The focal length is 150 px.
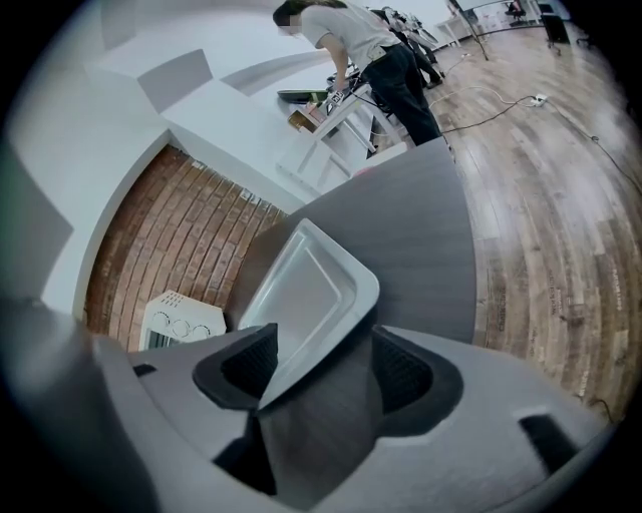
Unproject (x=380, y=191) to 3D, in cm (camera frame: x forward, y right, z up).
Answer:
(17.7, 7.4, 7.7)

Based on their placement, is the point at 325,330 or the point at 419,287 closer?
the point at 419,287

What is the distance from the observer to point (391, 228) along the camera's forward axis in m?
0.14

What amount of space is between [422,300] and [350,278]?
0.205 feet

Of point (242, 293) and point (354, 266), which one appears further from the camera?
point (242, 293)

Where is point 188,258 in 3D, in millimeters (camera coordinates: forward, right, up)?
(560, -612, -23)

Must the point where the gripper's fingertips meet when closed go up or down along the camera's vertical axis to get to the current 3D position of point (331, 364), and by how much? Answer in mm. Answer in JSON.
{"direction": "down", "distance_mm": 53}

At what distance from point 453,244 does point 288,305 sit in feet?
0.72

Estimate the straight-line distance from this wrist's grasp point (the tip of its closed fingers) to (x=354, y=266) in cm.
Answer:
6.2

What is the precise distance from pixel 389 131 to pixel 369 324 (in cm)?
116.5

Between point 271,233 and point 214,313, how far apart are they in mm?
384

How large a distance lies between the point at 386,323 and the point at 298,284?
15.0 centimetres

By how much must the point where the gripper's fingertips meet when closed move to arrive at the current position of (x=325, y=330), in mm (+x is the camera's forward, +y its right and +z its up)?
(42, 10, -28)

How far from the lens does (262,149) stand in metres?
0.62

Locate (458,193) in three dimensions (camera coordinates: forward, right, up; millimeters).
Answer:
(99, 117, 51)

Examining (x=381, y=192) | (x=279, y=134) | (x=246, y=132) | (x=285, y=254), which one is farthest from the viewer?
(x=279, y=134)

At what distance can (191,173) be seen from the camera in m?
0.57

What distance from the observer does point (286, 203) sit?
80.1 centimetres

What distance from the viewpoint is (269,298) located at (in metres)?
0.29

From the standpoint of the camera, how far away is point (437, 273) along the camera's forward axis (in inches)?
3.72

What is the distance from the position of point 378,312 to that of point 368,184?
171 mm

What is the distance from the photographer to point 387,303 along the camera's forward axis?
0.380ft

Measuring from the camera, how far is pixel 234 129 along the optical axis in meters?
0.53

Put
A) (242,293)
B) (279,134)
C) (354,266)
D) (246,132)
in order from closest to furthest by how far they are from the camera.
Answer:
(354,266) < (242,293) < (246,132) < (279,134)

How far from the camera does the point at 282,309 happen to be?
236 millimetres

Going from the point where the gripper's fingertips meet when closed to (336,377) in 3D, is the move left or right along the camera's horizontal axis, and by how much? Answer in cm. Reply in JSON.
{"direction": "right", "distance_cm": 2.0}

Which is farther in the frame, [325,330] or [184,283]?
[184,283]
